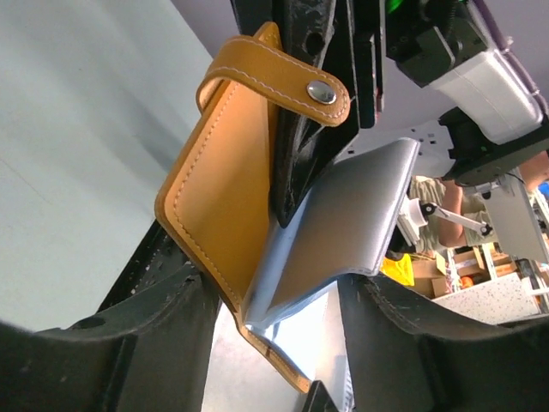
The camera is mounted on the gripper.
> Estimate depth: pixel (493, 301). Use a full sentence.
The camera sees pixel (493, 301) at a depth of 3734 mm.
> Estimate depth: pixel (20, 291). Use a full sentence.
The camera sees pixel (20, 291) at a depth of 308 mm.
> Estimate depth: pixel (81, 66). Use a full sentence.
The camera sees pixel (81, 66) at a depth of 431 mm.
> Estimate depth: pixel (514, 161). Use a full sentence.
The camera sees pixel (514, 161) at a depth of 435 mm.
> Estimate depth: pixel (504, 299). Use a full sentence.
The camera sees pixel (504, 299) at a depth of 3711 mm.
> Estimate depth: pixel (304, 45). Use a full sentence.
The camera sees pixel (304, 45) at a depth of 145 mm.
